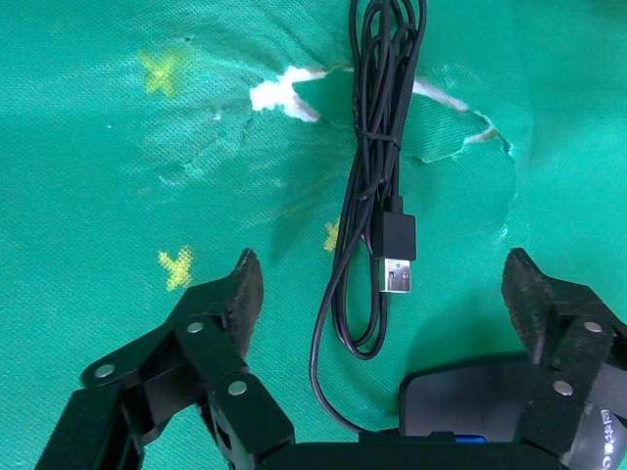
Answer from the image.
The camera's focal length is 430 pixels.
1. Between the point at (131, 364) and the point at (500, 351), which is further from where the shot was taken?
point at (500, 351)
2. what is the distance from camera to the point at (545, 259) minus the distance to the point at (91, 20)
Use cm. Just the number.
2.6
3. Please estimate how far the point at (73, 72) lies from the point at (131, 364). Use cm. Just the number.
9.4
